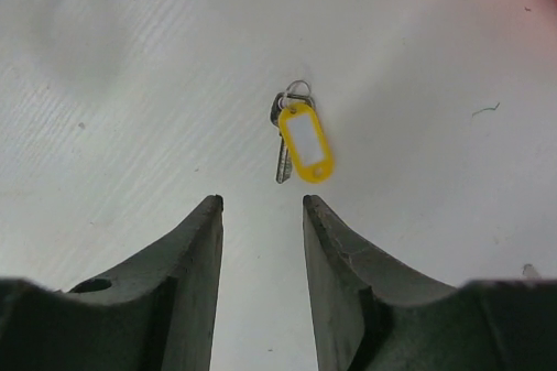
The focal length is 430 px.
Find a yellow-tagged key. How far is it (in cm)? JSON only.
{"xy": [298, 124], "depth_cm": 24.4}
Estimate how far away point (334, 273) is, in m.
0.085
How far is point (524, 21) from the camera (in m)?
0.237
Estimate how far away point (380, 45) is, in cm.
23.8
